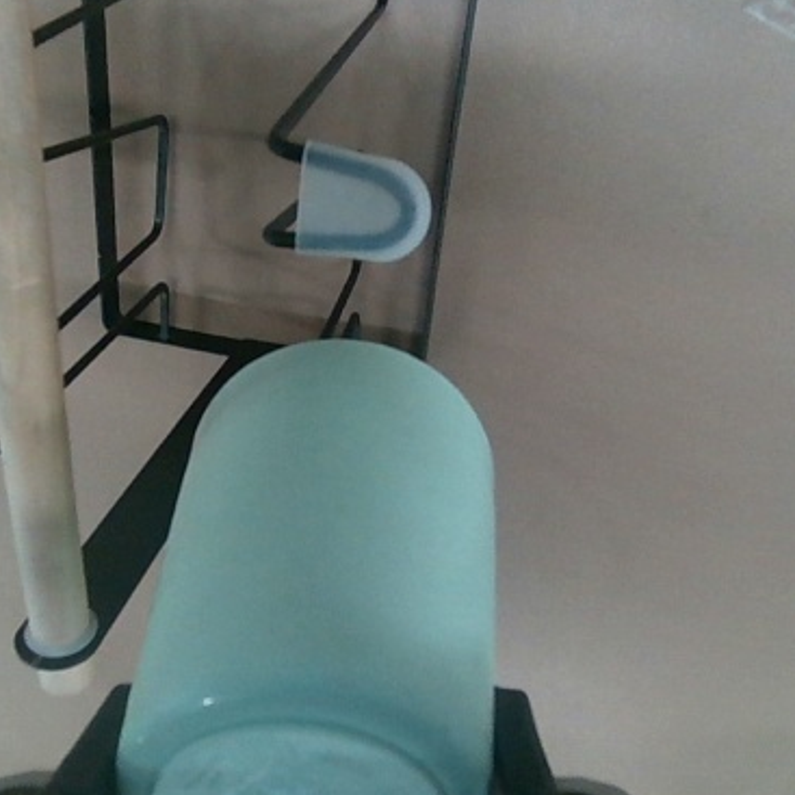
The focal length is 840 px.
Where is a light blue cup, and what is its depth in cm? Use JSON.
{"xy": [304, 744], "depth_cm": 11.2}
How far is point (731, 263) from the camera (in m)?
0.29
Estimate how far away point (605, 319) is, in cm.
31.5
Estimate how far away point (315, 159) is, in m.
0.15
